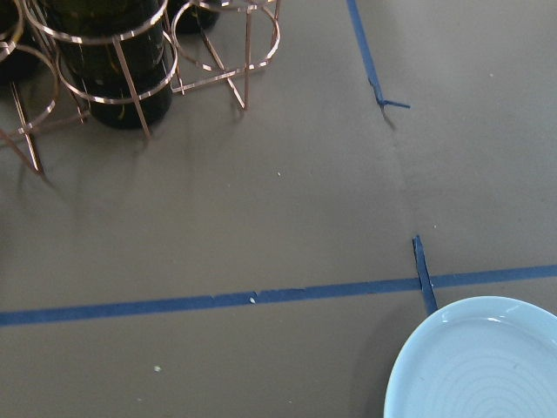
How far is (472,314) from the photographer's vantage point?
11.85 inches

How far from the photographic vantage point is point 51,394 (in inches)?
10.01

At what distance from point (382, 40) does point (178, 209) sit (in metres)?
0.274

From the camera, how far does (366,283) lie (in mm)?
310

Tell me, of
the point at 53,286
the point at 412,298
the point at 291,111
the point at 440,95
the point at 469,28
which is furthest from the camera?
the point at 469,28

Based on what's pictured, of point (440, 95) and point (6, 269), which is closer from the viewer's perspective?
point (6, 269)

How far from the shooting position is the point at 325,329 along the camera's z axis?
293 mm

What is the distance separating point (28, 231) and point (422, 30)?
0.417m

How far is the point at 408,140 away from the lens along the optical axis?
37.0 cm

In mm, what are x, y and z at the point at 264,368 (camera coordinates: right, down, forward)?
(-10, 108, 277)

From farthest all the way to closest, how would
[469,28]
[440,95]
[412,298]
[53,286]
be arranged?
[469,28] > [440,95] > [412,298] > [53,286]

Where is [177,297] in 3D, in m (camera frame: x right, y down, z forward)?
(-0.072, 0.061, 0.288)

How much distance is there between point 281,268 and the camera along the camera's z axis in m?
0.306

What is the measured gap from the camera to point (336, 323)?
29.5 centimetres

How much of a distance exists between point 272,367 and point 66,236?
0.176 metres

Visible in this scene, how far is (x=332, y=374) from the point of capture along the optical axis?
0.281 m

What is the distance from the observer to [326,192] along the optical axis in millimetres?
338

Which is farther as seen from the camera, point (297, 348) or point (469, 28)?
point (469, 28)

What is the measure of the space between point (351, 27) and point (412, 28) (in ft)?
0.224

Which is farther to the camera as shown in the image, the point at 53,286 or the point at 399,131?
the point at 399,131

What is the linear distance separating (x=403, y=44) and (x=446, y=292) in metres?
0.256

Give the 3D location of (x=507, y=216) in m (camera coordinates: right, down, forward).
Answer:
(0.200, 0.004, 0.354)

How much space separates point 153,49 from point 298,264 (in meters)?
0.186
